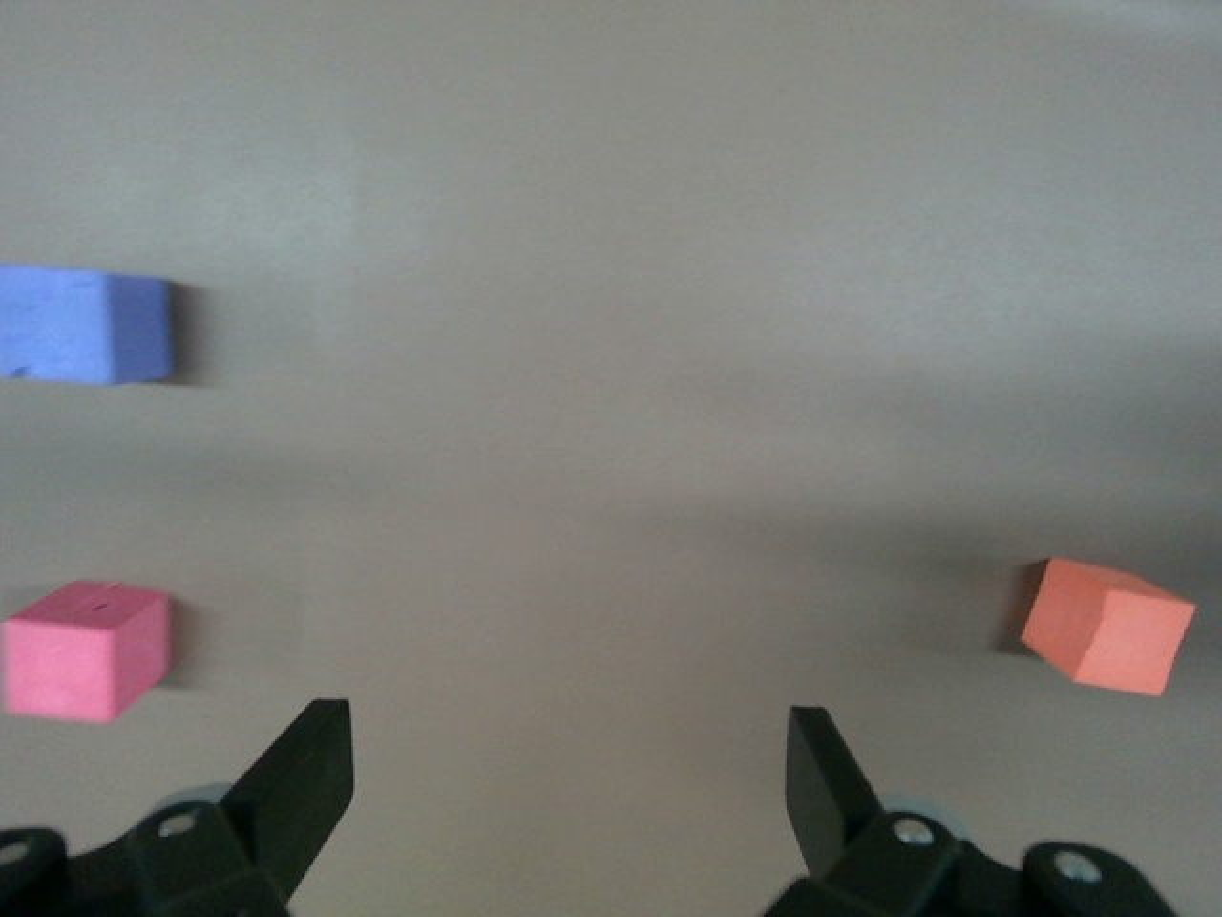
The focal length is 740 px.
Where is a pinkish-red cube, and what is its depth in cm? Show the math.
Location: (86, 652)
Opposite edges: (82, 720), (88, 581)
Span in the image = √((88 - 82)² + (720 - 581)²) = 139 px
Real span ≈ 8.8 cm
Depth = focal length × real span / span in the image = 740 × 8.8 / 139 = 46.8 cm
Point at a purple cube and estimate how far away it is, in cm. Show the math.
Location: (86, 327)
Opposite edges: (82, 383), (89, 271)
Span in the image = √((89 - 82)² + (383 - 271)²) = 112 px
Real span ≈ 6.0 cm
Depth = focal length × real span / span in the image = 740 × 6.0 / 112 = 39.6 cm
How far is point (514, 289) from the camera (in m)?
0.450
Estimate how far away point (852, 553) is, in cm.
49.5
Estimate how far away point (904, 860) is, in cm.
9.9
